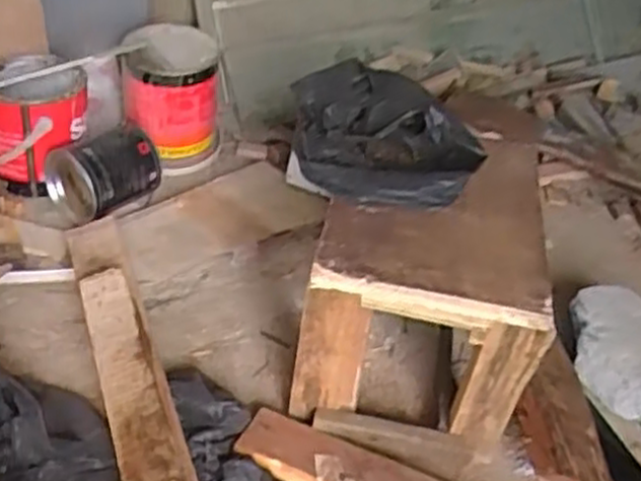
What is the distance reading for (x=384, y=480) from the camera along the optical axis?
80.3 cm

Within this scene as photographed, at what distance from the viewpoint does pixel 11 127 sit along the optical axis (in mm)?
1123

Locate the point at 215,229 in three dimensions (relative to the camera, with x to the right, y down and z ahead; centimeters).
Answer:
(-14.8, -1.5, 111.9)

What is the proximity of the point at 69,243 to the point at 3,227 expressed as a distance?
13.0cm

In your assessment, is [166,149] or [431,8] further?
[431,8]

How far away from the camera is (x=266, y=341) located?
967 millimetres

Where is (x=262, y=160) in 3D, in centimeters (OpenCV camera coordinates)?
(-9.3, -12.7, 126.9)

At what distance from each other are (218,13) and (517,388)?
2.765 feet

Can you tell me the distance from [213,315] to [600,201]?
0.68 meters

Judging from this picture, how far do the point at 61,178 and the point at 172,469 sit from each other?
54.8 cm

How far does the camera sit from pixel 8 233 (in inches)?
41.45

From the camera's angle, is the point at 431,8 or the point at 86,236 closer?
the point at 86,236

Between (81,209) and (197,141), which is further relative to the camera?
(197,141)

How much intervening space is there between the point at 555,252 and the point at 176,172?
1.912 ft

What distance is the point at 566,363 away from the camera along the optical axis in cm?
94.4

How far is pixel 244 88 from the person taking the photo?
1404 mm

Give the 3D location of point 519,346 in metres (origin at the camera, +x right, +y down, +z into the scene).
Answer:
(0.188, 0.100, 0.774)

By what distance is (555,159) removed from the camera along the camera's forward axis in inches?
53.38

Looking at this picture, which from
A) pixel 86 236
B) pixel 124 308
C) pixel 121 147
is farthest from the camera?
pixel 121 147

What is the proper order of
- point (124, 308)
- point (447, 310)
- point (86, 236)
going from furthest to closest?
point (86, 236) → point (124, 308) → point (447, 310)

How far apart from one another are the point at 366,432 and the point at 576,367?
0.946 feet

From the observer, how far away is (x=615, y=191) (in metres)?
1.32

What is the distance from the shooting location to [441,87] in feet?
5.01
